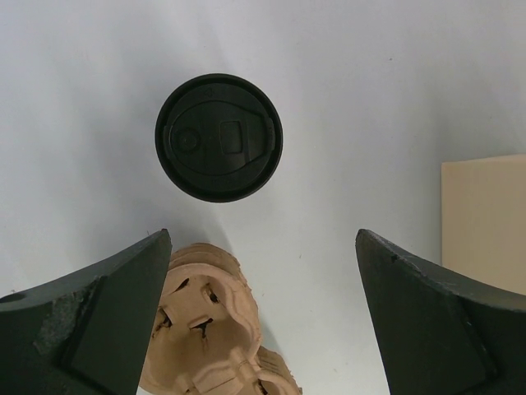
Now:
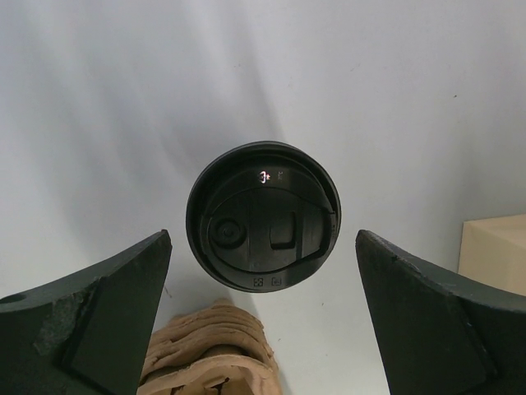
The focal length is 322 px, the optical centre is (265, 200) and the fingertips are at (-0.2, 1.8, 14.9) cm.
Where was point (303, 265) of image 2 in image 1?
[251, 167]
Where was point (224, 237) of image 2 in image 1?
[184, 145]
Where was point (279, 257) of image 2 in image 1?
[230, 161]
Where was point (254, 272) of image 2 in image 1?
[211, 175]
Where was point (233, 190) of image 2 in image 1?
[187, 104]
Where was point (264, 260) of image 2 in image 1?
[218, 163]
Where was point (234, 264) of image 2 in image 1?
[194, 168]
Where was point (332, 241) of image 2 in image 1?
[271, 142]
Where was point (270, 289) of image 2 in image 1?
[227, 191]
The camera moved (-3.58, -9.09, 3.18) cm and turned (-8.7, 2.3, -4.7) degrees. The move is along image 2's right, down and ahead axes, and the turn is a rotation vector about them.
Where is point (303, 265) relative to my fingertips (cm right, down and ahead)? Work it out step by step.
In image 1: (251, 167)
Lens distortion: small
Corrected for the turn = (251, 167) rotated by (8.7, -2.3, 4.7) degrees = (242, 115)
Shift in y = 115 - 265 = -150 px
Pixels from centre = 115 - 200 = -85 px
Depth = (focal length * move down - pixels from centre * move ahead) / shift = (322 * (-9.09) - (-85) * 3.18) / (-150) = (-2926.98 - (-270.3)) / (-150) = -2656.68 / (-150) = 17.7 cm
Right of the camera = (x - centre x) * depth / focal length = (303 - 265) * 17.7 / 322 = 2.1 cm
Down from the camera = (y - centre y) * depth / focal length = (265 - 200) * 17.7 / 322 = 3.6 cm
From the fingertips = (right, down, depth) - fingertips = (2.1, 3.6, 17.7) - (-0.2, 1.8, 14.9) = (2.3, 1.8, 2.8) cm
Would closing now pinch that exact spot? no
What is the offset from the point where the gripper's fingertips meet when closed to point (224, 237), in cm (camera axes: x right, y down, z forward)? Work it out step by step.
In image 1: (184, 145)
Lens distortion: small
Corrected for the turn = (184, 145) rotated by (8.7, -2.3, 4.7) degrees = (174, 85)
Shift in y = 85 - 237 = -152 px
Pixels from centre = 85 - 200 = -115 px
Depth = (focal length * move down - pixels from centre * move ahead) / shift = (322 * (-9.09) - (-115) * 3.18) / (-152) = (-2926.98 - (-365.7)) / (-152) = -2561.28 / (-152) = 16.9 cm
Right of the camera = (x - centre x) * depth / focal length = (224 - 265) * 16.9 / 322 = -2.2 cm
Down from the camera = (y - centre y) * depth / focal length = (237 - 200) * 16.9 / 322 = 1.9 cm
From the fingertips = (right, down, depth) - fingertips = (-2.2, 1.9, 16.9) - (-0.2, 1.8, 14.9) = (-2.0, 0.1, 2.0) cm
Would closing now pinch that exact spot? maybe
